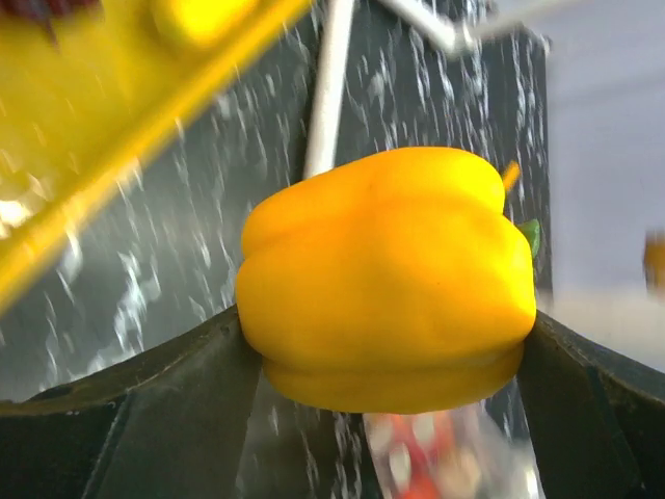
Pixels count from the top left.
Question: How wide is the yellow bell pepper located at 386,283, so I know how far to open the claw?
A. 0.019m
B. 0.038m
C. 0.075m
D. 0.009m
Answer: C

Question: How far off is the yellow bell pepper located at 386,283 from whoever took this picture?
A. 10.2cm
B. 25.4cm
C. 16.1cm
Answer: A

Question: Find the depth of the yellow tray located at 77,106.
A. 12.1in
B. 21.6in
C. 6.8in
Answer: A

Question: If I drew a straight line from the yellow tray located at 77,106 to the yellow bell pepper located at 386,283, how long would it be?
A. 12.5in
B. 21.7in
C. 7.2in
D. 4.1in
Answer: A

